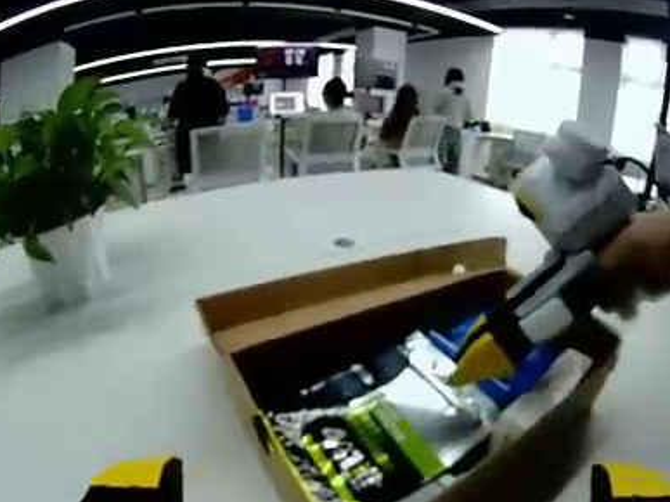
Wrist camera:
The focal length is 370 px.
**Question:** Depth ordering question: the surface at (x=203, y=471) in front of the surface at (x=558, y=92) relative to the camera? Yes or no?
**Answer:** yes

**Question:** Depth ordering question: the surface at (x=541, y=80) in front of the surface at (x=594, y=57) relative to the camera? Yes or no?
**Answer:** no

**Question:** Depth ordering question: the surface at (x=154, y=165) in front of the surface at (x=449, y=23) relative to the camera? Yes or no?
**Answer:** yes

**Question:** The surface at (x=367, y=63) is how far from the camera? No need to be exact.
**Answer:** 3.4 meters

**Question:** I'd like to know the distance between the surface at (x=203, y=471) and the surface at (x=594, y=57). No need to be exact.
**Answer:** 5.2 meters

